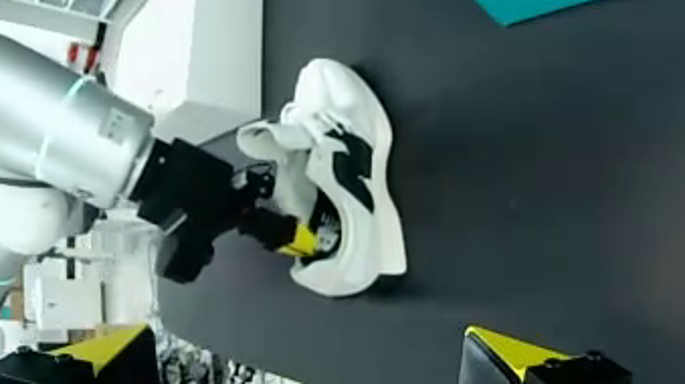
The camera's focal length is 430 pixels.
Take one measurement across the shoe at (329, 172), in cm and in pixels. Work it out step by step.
Physical size ≈ 25.2 cm
Opposite edges: (296, 89), (374, 282)
Size in pixels = √((374 - 296)² + (282 - 89)²) = 208 px
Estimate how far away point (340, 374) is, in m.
0.510
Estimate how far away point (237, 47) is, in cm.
66.8
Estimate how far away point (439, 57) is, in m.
0.455
